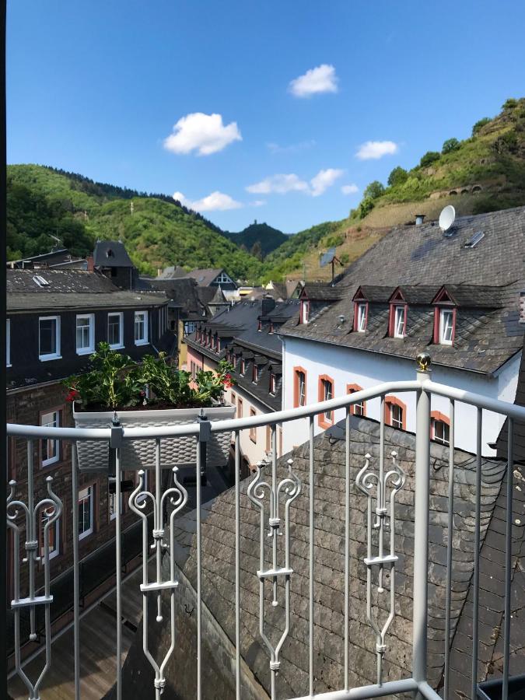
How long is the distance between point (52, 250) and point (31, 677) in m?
50.7

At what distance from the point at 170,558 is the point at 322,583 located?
5.10 feet

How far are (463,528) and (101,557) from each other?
213 centimetres

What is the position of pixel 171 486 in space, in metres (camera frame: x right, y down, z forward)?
(-0.30, 0.45, 1.78)

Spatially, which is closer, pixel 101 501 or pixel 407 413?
pixel 101 501

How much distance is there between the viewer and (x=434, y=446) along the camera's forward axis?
3.39 metres

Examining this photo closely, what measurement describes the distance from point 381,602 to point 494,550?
0.65 metres

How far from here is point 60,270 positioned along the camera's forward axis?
19000mm

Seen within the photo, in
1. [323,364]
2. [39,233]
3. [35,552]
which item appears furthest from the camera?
[39,233]

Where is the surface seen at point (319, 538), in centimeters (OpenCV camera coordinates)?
(34, 113, 325)

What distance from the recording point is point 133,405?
318cm

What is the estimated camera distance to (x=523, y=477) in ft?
11.7

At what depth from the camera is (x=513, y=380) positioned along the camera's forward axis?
34.9ft

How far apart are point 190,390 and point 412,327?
1122cm

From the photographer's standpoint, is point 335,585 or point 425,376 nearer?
point 425,376

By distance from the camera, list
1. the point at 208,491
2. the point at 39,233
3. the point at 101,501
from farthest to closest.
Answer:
the point at 39,233
the point at 208,491
the point at 101,501

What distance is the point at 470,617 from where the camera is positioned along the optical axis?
103 inches

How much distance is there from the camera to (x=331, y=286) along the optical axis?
19.3 meters

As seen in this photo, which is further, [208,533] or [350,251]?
[350,251]

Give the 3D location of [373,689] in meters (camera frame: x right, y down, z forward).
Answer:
(0.40, 1.23, 1.98)

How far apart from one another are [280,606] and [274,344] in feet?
60.2

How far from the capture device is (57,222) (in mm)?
61344

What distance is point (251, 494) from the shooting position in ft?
5.84
